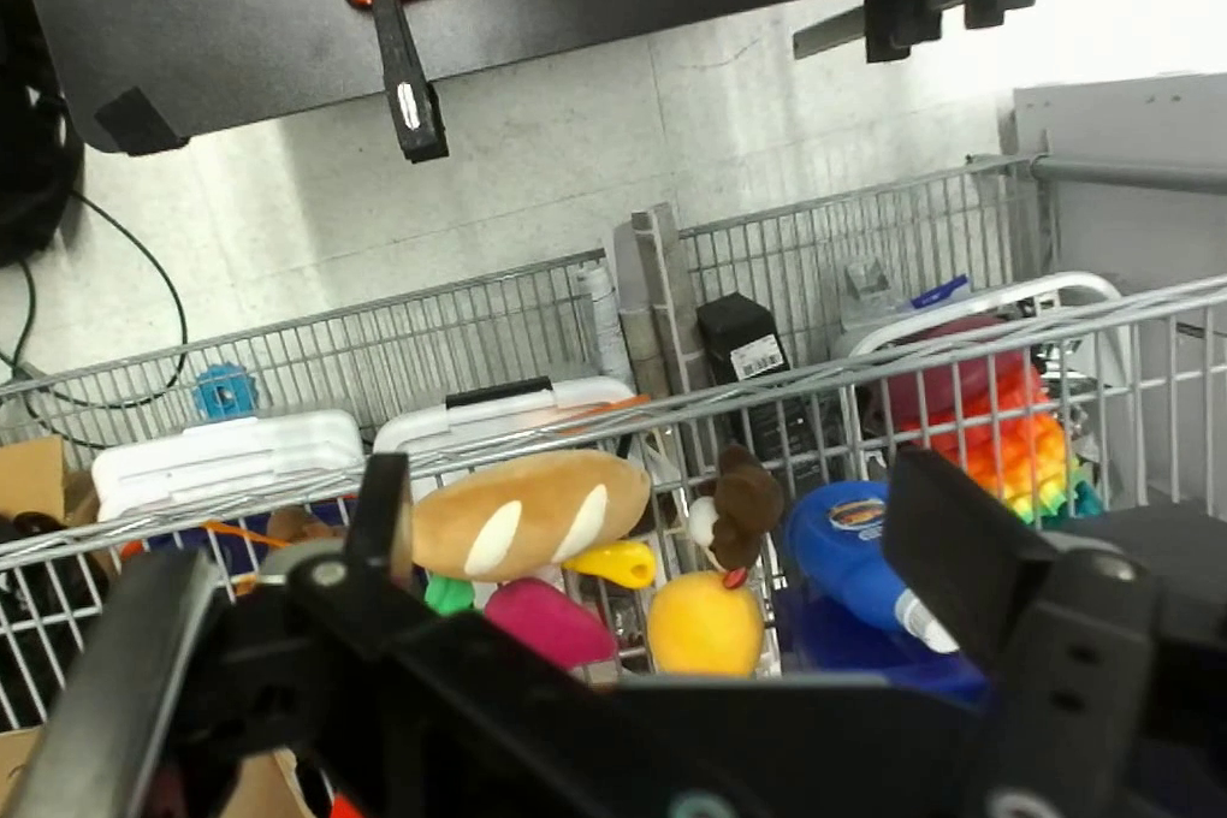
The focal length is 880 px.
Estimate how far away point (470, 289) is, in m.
1.124
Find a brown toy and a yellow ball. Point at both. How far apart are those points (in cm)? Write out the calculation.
Brown toy: pixel (747, 505), depth ≈ 47.8 cm
Yellow ball: pixel (706, 623), depth ≈ 48.7 cm
Difference in the image plane ≈ 6.9 cm
Depth difference = 48.7 - 47.8 = 0.9 cm
Straight-line distance = √(difference in the image plane² + depth difference²) = √(6.9² + 0.9²) = 7.0 cm
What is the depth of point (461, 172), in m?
1.173
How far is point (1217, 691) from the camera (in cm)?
11.2
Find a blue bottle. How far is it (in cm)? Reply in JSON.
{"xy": [848, 555], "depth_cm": 45.6}
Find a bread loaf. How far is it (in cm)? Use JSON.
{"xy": [531, 514], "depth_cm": 46.3}
